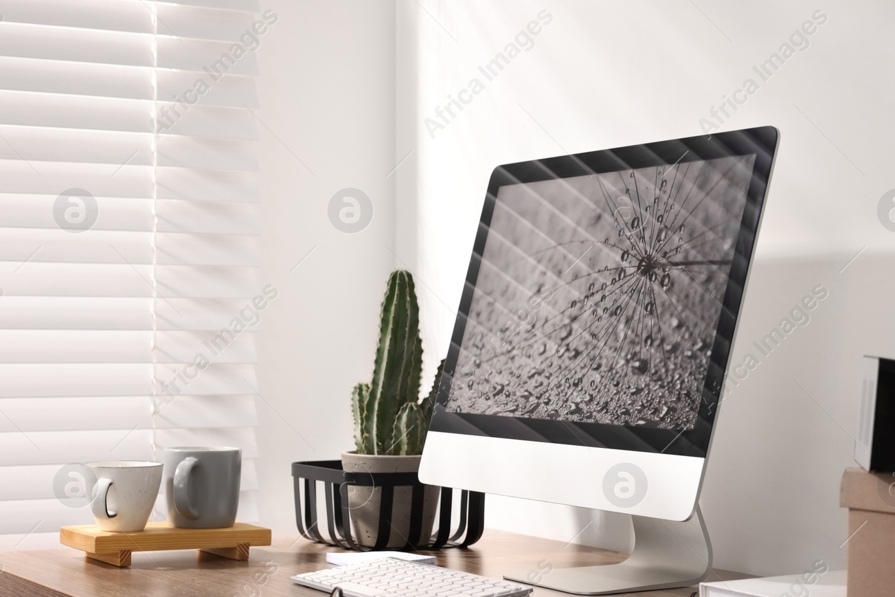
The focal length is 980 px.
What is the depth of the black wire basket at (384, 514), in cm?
131.9
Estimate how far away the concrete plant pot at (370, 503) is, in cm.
131.3
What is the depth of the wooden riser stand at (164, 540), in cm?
119.7
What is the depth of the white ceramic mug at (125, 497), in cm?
119.4
